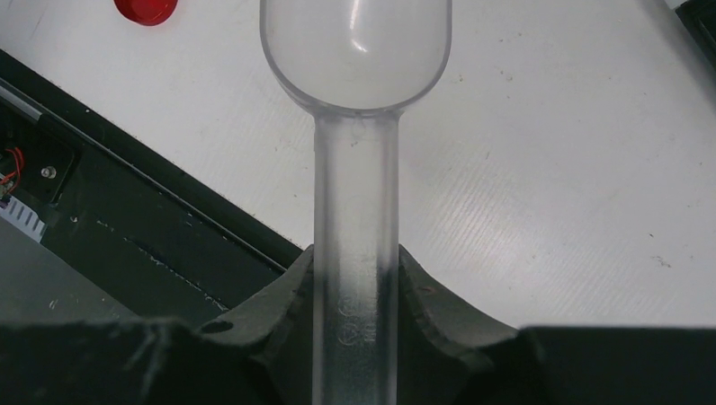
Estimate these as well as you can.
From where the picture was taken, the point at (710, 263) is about 12.8 inches away.
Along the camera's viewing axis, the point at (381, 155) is 4.5 inches out.
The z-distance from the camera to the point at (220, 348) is 1.7 inches.
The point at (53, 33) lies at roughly 16.3 inches from the camera.
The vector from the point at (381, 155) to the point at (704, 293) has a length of 14.6 inches.
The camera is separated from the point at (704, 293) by 12.9 inches.
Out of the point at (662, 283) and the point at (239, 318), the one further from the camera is the point at (662, 283).
